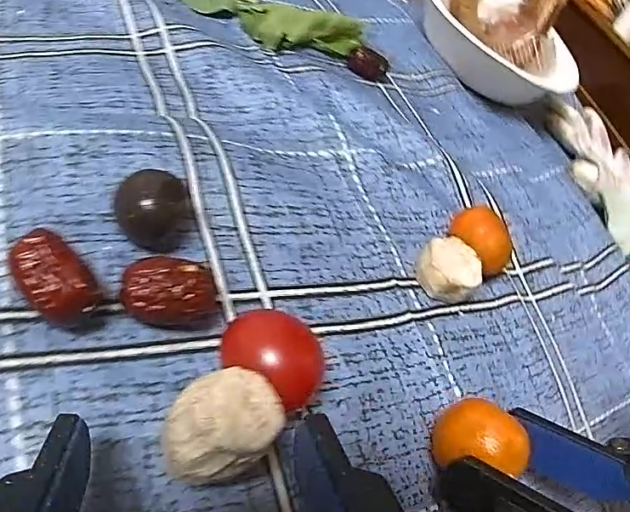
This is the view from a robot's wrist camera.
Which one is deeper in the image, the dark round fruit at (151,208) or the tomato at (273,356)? dark round fruit
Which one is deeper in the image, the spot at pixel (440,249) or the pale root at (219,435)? spot at pixel (440,249)
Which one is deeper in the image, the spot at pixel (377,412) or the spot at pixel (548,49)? spot at pixel (548,49)
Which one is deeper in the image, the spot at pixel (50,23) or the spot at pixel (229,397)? spot at pixel (50,23)
